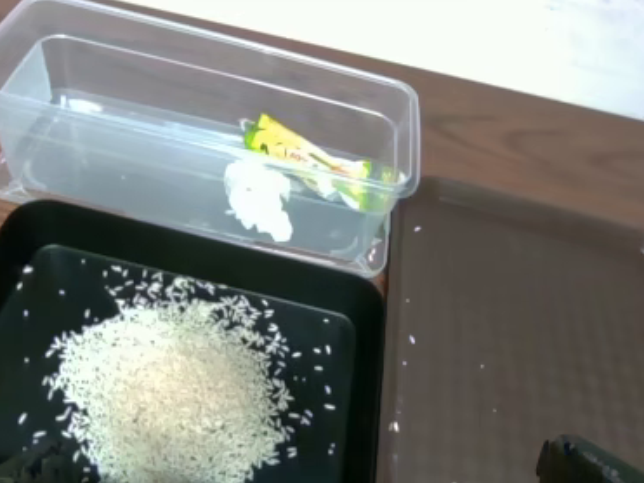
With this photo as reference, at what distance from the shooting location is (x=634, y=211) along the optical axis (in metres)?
0.607

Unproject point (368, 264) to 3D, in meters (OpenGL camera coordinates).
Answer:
(0.039, -0.020, -0.469)

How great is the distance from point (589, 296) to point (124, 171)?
16.14 inches

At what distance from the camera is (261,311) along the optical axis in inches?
16.60

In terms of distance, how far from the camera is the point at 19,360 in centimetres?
35.7

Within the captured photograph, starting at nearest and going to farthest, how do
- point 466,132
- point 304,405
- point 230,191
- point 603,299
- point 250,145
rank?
point 304,405 < point 230,191 < point 250,145 < point 603,299 < point 466,132

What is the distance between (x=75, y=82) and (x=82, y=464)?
0.320 m

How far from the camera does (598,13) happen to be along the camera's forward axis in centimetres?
62.8

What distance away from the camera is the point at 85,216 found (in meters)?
0.399

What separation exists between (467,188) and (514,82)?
0.735 feet

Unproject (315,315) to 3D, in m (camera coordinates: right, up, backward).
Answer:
(-0.005, -0.057, -0.430)

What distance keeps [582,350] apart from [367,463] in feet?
0.753

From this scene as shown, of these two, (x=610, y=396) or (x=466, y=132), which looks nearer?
(x=610, y=396)

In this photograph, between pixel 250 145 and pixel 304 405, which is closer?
pixel 304 405

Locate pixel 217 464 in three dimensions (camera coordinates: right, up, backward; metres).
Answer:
(-0.065, -0.139, -0.343)

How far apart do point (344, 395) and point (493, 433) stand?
111 mm

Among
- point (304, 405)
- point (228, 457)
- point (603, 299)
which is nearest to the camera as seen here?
point (228, 457)

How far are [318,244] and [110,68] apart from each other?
231 mm

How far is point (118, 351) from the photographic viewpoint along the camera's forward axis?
0.374 meters

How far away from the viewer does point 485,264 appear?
505 mm

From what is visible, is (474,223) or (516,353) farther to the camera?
(474,223)

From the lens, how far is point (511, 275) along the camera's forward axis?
1.653ft

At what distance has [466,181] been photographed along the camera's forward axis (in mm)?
576
